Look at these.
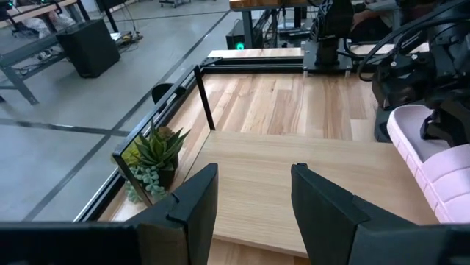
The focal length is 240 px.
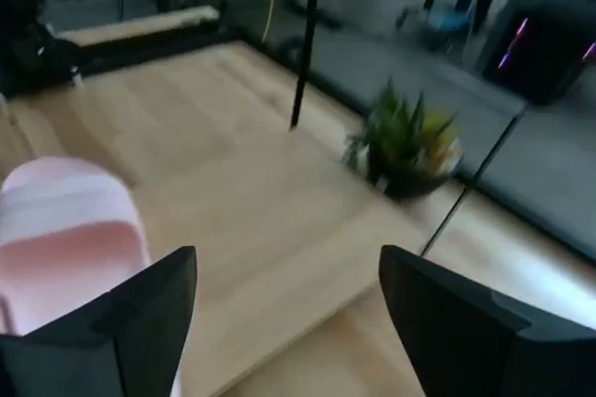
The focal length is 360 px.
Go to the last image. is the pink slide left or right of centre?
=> Left
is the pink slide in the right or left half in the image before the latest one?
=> Right
